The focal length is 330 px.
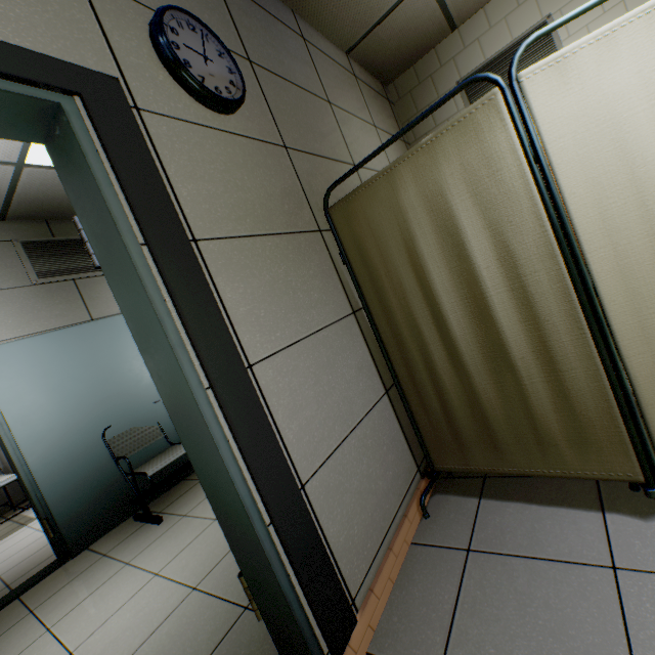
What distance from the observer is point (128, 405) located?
140 inches

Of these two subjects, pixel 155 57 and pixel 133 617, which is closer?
pixel 155 57

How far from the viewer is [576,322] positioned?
1205 millimetres

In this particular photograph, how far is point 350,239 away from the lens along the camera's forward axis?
1.69 meters

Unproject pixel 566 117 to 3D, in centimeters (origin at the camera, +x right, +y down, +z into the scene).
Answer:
(80, -70, 109)

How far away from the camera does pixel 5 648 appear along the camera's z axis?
2109mm

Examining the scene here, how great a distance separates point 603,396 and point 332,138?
2136 millimetres

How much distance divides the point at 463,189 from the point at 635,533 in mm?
1447

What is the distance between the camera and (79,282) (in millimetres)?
3691

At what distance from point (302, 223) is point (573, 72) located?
1167 mm

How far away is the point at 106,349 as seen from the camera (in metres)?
3.55

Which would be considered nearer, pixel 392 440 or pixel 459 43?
pixel 392 440

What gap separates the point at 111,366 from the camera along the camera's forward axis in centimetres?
354

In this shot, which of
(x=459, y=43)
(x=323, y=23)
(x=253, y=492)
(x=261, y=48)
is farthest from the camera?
(x=459, y=43)

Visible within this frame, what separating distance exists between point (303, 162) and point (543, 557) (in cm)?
218

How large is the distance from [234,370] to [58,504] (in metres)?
3.17

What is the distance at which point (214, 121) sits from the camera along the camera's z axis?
142 cm

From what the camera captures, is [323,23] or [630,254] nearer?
[630,254]

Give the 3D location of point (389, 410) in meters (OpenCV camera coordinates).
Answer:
(0.35, 0.47, 1.84)

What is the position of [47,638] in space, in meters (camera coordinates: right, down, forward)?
(-1.74, 1.93, 2.04)

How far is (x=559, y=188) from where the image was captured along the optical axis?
1.13 meters

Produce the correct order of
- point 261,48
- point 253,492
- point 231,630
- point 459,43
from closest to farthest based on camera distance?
point 253,492, point 231,630, point 261,48, point 459,43

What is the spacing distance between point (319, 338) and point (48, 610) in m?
2.88
